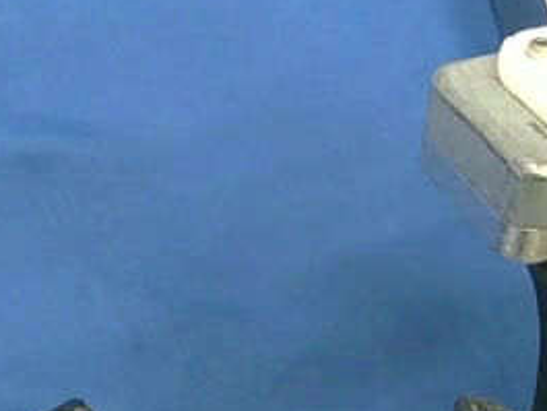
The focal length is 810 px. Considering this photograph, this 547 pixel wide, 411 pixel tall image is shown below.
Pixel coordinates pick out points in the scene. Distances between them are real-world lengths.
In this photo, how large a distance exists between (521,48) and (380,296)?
0.616 ft

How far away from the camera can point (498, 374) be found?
0.341 meters

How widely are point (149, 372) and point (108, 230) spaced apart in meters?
0.057

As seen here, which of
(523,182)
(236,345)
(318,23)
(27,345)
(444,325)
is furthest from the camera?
(318,23)

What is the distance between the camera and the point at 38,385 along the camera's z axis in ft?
0.943

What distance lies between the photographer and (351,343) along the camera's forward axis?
1.075 feet

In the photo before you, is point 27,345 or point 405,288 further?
point 405,288

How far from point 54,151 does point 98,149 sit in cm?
1.6

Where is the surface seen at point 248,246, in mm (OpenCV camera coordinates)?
(-10, 17, 330)

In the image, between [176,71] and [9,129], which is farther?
[176,71]

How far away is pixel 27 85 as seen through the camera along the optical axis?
0.328 metres

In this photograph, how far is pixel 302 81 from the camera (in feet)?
1.197

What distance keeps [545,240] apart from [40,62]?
0.238 metres

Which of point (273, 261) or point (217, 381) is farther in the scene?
point (273, 261)

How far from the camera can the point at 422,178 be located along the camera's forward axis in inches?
14.40

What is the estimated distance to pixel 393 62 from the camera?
38.3 cm

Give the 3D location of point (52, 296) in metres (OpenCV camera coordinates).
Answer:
(-0.081, 0.034, 0.301)

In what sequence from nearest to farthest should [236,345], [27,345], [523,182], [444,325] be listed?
[523,182] < [27,345] < [236,345] < [444,325]

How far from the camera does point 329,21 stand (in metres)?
0.380

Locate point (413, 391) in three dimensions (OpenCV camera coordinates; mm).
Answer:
(58, 77, 327)

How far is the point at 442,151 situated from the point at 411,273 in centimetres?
18.4

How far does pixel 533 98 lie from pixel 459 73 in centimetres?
1.8

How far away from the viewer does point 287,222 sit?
1.112 ft
